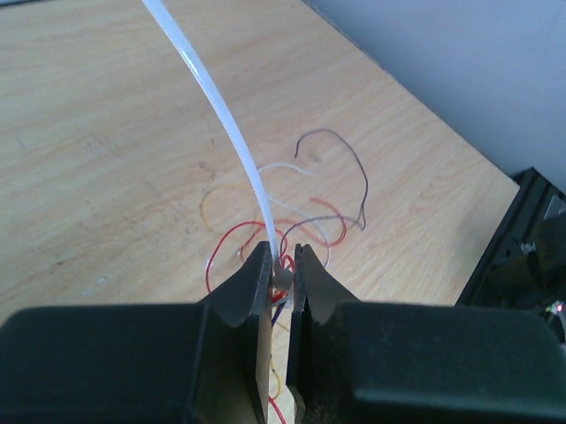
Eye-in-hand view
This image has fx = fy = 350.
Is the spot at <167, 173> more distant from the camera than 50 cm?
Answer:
No.
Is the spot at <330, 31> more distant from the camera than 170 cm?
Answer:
No.
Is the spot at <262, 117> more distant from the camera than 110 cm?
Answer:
No.
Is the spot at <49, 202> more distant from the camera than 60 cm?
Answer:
No.
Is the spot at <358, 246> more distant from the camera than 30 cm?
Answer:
Yes.
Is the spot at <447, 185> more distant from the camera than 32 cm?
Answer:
Yes.
